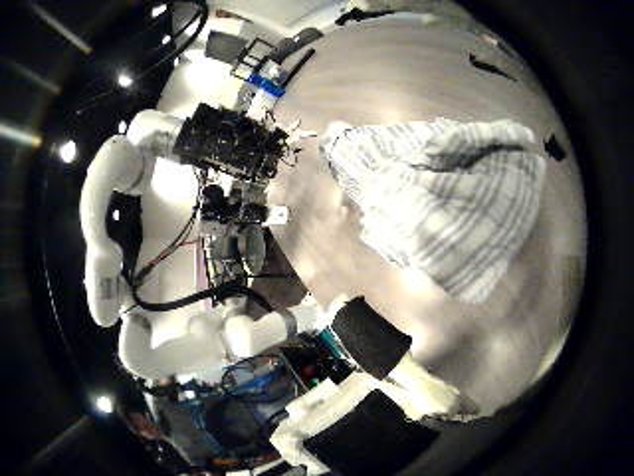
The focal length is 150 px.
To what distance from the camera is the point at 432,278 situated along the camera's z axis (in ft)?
0.599

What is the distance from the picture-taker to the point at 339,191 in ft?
1.235

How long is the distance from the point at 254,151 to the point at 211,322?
430 millimetres

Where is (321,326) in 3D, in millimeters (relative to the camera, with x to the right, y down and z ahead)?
(36, 331, 484)

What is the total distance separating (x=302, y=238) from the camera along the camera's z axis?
0.471 m

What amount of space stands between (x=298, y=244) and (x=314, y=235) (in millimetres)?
77

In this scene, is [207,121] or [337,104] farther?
[337,104]

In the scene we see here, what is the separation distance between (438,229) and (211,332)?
1.724ft

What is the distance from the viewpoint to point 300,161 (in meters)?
0.502

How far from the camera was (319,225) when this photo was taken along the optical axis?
0.421 m

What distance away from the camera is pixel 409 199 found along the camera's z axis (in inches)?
8.02

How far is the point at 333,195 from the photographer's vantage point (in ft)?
1.279

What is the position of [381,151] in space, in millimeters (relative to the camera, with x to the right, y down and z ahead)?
(126, -149, 236)

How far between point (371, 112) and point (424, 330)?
0.517 metres

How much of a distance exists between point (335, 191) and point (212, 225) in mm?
300

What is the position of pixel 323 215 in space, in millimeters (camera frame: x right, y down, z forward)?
(33, -52, 411)

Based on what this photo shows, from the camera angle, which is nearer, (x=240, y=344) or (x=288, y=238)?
(x=240, y=344)

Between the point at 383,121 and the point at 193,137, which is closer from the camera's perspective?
the point at 193,137

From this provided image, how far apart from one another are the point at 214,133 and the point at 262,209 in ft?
0.418

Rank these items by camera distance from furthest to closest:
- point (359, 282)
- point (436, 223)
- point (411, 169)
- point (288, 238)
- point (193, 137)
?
1. point (288, 238)
2. point (359, 282)
3. point (411, 169)
4. point (436, 223)
5. point (193, 137)

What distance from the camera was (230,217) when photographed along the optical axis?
20.8 centimetres

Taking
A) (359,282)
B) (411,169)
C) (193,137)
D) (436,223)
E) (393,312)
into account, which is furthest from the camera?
(359,282)

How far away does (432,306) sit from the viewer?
0.210 meters
